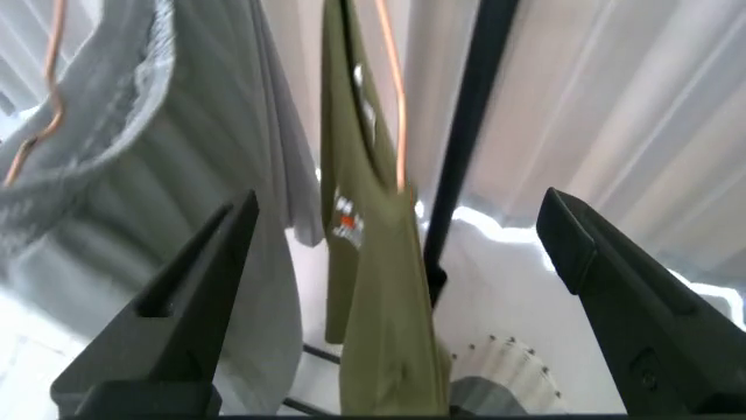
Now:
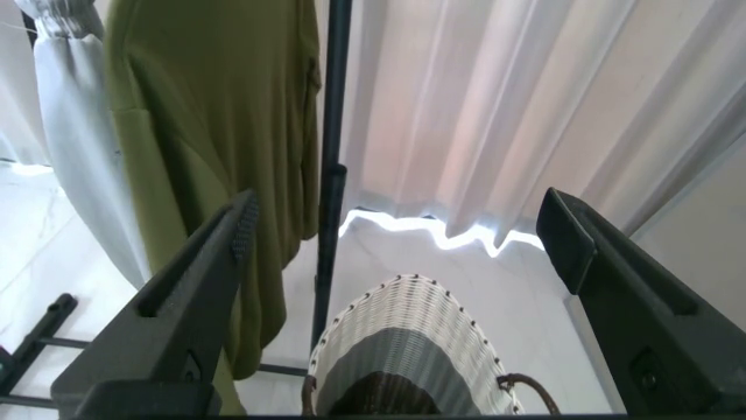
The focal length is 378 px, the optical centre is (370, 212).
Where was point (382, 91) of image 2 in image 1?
[510, 95]
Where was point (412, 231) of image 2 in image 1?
[520, 245]
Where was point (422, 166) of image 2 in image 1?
[544, 177]
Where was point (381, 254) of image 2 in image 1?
[481, 264]
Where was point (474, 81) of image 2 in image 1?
[631, 93]
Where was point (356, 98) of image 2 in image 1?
hidden
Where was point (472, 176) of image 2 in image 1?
[605, 199]
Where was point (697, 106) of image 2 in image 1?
out of view
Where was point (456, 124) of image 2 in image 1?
[595, 139]
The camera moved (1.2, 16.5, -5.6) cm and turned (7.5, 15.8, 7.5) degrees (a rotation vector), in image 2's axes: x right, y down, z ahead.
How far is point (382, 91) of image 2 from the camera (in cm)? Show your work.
Same point in image 1: (510, 95)
Lens distortion: small
Corrected for the turn = (510, 95) rotated by (-7.5, -15.8, -7.5) degrees = (386, 143)
Parallax in y = 143 - 91 = 52 px
Pixels from centre = 143 - 212 = -69 px
Depth = (focal length · move down - pixels from centre · move ahead) / parallax = (378 · 16.5 - (-69) · (-5.6)) / 52 = (6237 - 386.4) / 52 = 5850.6 / 52 = 112.5 cm
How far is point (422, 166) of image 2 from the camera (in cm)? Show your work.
Same point in image 1: (544, 177)
Lens distortion: small
Corrected for the turn = (544, 177) rotated by (-7.5, -15.8, -7.5) degrees = (426, 214)
Parallax in y = 214 - 166 = 48 px
Pixels from centre = 214 - 212 = 2 px
Depth = (focal length · move down - pixels from centre · move ahead) / parallax = (378 · 16.5 - 2 · (-5.6)) / 48 = (6237 - (-11.2)) / 48 = 6248.2 / 48 = 130.2 cm
